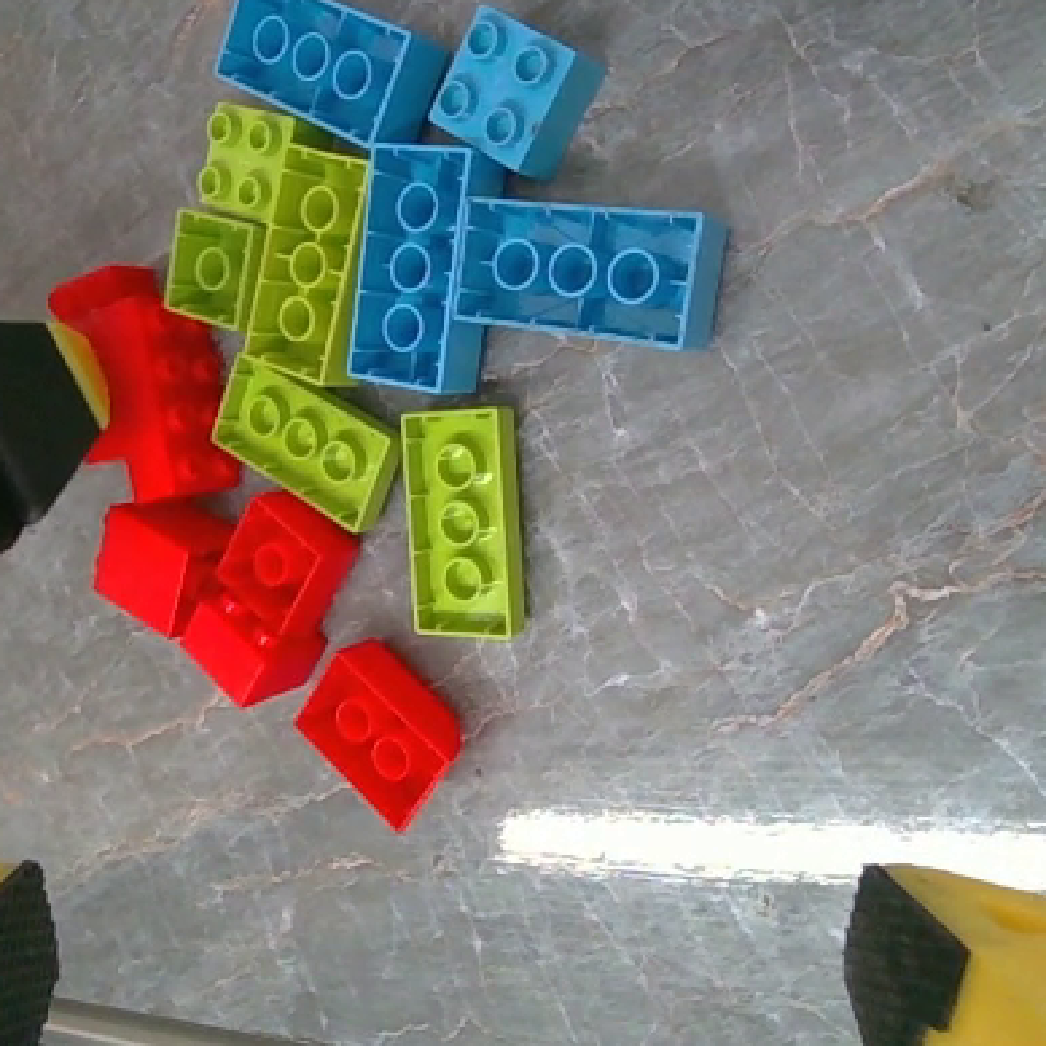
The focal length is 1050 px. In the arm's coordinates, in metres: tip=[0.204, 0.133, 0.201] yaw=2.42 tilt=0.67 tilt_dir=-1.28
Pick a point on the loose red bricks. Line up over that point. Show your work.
Loose red bricks: pixel (270, 592)
Where the gripper would land: (888, 584)
Error right in the picture ≈ -0.175 m
Error up in the picture ≈ -0.017 m
Picture right, in the arm's axes = (cos(yaw), sin(yaw)) = (cos(2.42), sin(2.42)) = (-0.751, 0.661)
Picture up, in the arm's axes = (-sin(yaw), cos(yaw)) = (-0.661, -0.751)
Move = error right · picture right + error up · picture up = -0.175 · (-0.751, 0.661) + (-0.017) · (-0.661, -0.751) = (0.143, -0.103) m
Target = tip + move = (0.204, 0.133) + (0.143, -0.103) = (0.347, 0.030) m
Distance to move = √(0.143² + (-0.103)²) = 0.176 m
Lined up to begin with (within 0.02 m)? 0.176 ≥ 0.02, so no
